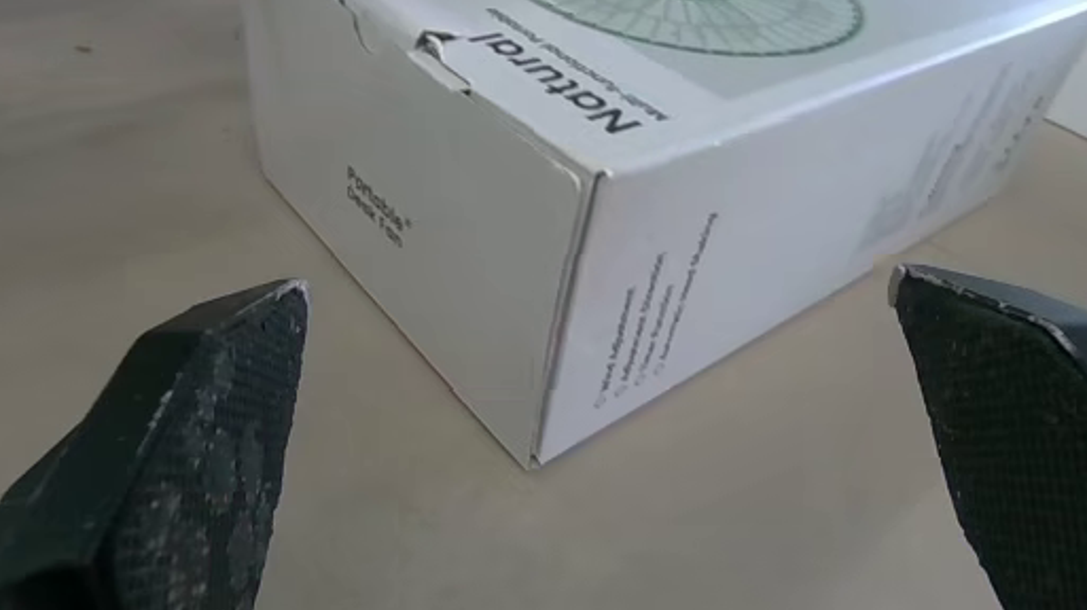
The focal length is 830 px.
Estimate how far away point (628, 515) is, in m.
0.185
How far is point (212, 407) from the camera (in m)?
0.072
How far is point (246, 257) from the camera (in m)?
0.239
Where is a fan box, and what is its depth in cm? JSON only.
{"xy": [598, 130], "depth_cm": 15.5}
